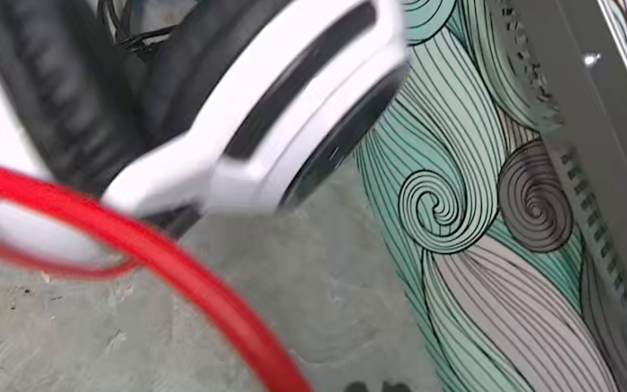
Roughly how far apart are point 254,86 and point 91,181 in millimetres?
45

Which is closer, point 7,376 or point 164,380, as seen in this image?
point 7,376

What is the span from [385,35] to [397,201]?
25.90 inches

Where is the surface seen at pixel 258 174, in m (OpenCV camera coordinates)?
(-0.014, -0.007, 0.157)

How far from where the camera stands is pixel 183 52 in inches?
5.62

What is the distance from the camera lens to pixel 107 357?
52.5 cm

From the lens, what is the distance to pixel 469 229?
731mm

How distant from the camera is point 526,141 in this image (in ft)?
2.120

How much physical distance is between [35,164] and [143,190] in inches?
0.96

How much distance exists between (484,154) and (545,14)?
27.0cm

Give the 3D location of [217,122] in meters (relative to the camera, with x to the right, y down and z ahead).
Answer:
(-0.024, -0.019, 0.145)

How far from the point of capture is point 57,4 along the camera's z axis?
0.464 ft

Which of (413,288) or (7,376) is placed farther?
(413,288)

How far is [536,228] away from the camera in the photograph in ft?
2.193

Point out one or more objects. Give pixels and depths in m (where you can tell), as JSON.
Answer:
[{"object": "white-and-black headset", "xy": [243, 25], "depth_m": 0.138}, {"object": "red cord", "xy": [216, 285]}]

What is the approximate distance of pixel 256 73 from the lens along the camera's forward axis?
0.140 meters

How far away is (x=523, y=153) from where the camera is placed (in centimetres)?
65.3

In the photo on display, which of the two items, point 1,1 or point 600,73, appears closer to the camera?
point 1,1
